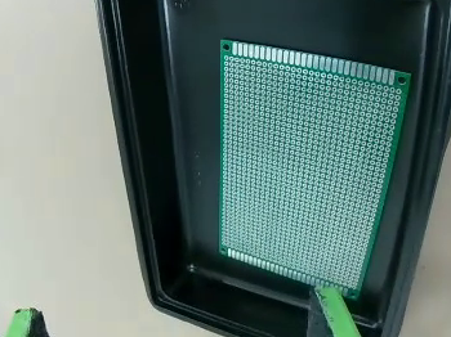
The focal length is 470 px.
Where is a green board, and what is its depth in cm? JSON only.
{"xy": [309, 129], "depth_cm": 19.2}
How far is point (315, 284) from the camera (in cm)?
23.4
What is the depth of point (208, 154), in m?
0.23
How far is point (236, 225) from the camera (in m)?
0.24
